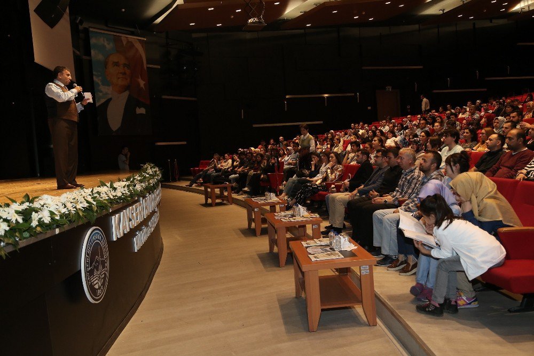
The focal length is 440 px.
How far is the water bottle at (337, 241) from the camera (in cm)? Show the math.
Edge pixels: (336, 233), (337, 251)
Actual span ~ 14.0 cm
Span in the image = sqrt((337 - 336)**2 + (251 - 233)**2) = 18 px
Distance from the camera = focal length * actual span / span in the image = 440 * 14.0 / 18 = 342.2 cm
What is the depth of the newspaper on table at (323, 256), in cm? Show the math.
Edge pixels: (309, 257), (341, 254)
Actual span ~ 23.9 cm
Span in the image = sqrt((341 - 309)**2 + (257 - 254)**2) = 32 px
Distance from the camera = focal length * actual span / span in the image = 440 * 23.9 / 32 = 328.6 cm
